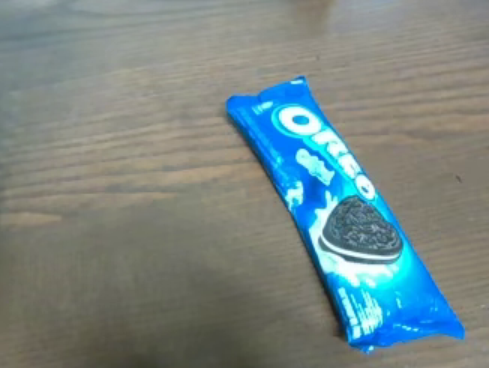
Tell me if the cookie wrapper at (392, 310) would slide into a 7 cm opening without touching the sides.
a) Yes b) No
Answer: a
